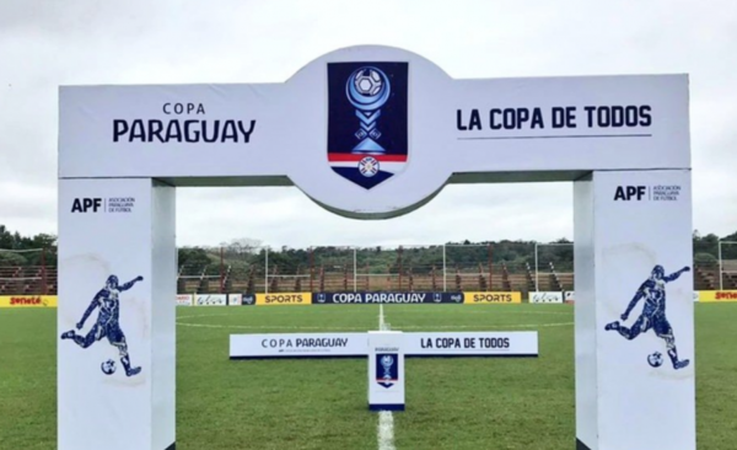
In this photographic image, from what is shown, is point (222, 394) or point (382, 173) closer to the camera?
point (382, 173)

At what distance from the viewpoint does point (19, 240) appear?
59.3 metres

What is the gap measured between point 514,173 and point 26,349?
1289 centimetres

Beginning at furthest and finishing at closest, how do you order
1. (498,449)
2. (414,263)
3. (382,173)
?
(414,263) → (498,449) → (382,173)

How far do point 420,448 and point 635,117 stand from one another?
3479 millimetres

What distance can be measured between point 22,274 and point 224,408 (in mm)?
39522

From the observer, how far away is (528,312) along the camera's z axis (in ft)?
86.2

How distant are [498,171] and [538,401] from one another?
489 centimetres

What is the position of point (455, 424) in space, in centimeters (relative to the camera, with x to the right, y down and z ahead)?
(89, 204, 714)

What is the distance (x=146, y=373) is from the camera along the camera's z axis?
14.5ft

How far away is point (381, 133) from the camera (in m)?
4.42

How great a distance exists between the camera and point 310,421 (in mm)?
7422

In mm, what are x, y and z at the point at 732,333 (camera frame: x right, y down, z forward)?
(8709, 2599, 16672)

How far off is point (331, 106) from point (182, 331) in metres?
15.6

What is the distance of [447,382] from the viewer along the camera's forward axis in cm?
968

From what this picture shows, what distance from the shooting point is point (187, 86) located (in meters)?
4.45

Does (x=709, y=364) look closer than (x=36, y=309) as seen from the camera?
Yes

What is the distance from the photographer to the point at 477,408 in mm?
7961

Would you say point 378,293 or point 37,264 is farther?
point 37,264

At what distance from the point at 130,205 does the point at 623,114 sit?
10.3 feet

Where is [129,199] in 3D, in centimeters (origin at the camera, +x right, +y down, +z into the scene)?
(-152, -16, 443)

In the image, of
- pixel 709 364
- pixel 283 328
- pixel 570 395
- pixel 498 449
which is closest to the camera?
pixel 498 449

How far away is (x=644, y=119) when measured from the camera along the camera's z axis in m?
4.34
